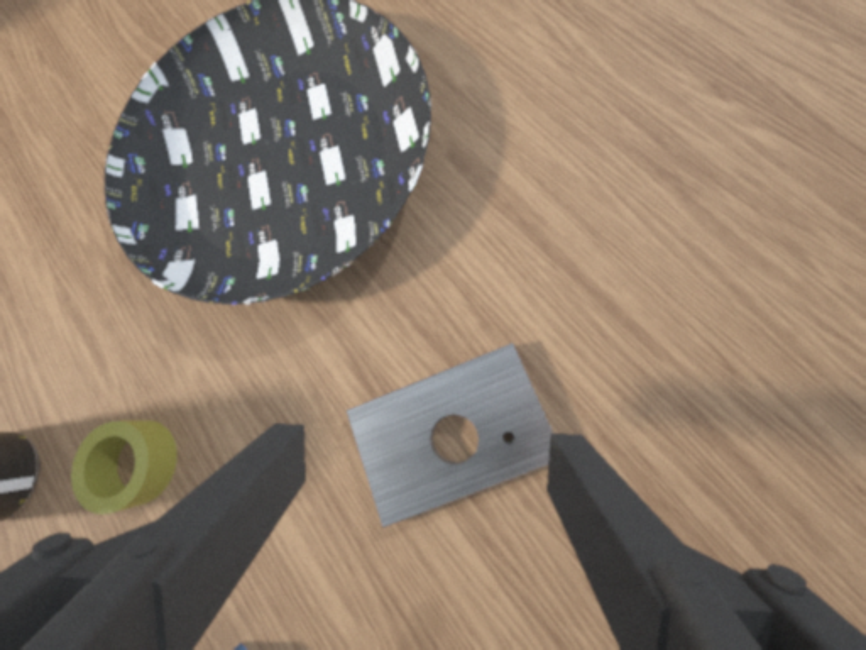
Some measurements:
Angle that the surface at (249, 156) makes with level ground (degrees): 0°
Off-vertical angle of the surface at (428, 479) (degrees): 90°
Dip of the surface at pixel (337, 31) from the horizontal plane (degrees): 34°
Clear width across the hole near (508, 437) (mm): 6 millimeters
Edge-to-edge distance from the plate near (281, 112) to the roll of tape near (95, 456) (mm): 76 millimeters
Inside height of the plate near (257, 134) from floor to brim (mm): 25 millimeters
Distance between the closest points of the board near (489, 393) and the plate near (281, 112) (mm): 67 millimeters
